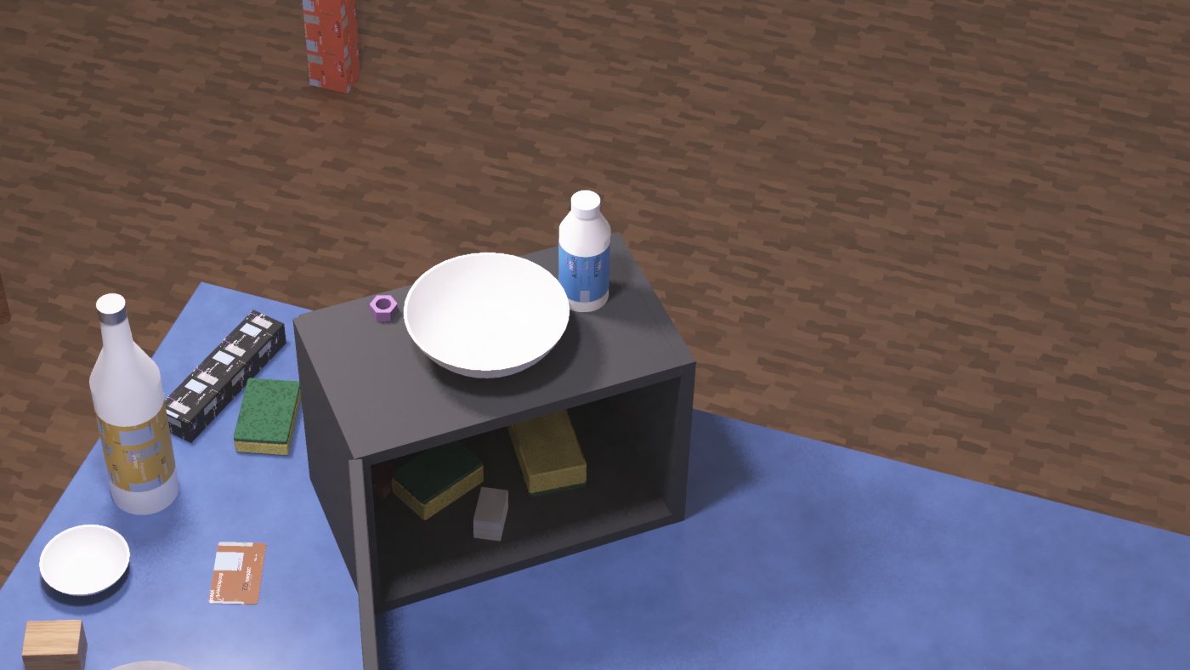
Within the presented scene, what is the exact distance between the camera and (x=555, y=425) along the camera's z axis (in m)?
2.616

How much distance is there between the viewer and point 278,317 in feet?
9.194

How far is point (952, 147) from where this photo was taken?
14.489 ft

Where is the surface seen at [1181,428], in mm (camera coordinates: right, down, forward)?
(1008, 161, 3915)

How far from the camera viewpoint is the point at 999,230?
4.254m

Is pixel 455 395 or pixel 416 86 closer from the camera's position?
pixel 455 395

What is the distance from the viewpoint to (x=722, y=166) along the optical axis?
4.365m

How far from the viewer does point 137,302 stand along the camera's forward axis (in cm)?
407.9

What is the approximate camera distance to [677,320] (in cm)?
407.3

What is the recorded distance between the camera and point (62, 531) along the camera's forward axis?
2529 mm

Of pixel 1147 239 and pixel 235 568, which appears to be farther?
pixel 1147 239

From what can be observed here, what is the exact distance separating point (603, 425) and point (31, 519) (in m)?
1.424

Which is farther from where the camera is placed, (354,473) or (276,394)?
(276,394)

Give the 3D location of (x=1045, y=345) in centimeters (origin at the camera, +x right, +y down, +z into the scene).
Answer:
(80.2, 1.9, 404.8)

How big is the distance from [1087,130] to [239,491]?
237.7cm

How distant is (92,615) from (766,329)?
182.4 cm

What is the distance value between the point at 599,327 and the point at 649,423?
175mm
